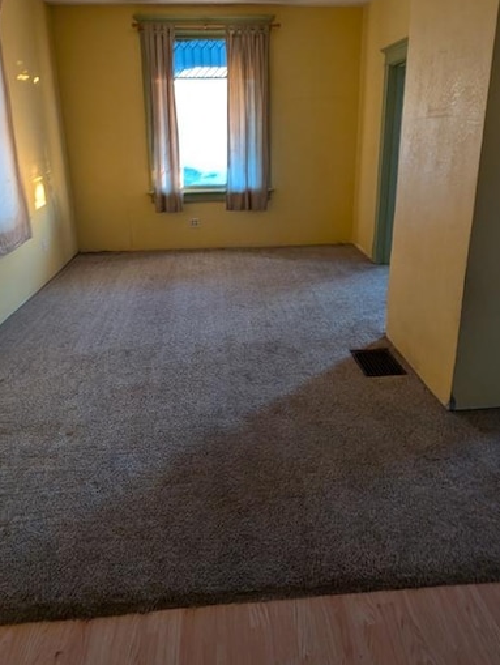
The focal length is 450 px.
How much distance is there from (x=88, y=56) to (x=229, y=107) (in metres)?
1.45

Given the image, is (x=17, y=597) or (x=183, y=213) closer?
(x=17, y=597)

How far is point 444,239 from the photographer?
210 cm

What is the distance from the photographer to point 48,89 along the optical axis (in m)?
3.88

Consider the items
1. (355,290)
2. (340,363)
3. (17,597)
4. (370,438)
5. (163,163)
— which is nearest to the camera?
(17,597)

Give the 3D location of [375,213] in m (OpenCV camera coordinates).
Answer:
(1.21, -1.18, 4.25)

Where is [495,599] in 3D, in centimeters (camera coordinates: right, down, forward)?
(71, 75, 147)

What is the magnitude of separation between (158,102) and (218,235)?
1494 millimetres

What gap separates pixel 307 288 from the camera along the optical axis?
3.77m

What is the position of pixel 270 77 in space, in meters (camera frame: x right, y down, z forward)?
(0.21, -2.58, 4.19)

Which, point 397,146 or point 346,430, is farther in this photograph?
point 397,146

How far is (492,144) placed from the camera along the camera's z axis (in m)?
1.72

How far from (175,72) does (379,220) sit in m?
2.48

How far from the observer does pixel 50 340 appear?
2.99 metres

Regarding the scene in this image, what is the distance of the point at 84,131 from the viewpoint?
4311mm

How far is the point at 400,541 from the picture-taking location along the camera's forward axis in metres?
1.64

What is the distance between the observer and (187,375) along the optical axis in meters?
2.59

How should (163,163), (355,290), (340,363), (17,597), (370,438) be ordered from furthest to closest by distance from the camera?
1. (163,163)
2. (355,290)
3. (340,363)
4. (370,438)
5. (17,597)

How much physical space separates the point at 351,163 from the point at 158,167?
2066 mm

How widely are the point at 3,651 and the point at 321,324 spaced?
2.32 metres

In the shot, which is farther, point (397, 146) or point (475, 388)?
point (397, 146)

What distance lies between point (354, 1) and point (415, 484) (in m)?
4.24

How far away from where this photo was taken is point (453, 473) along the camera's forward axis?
191 centimetres
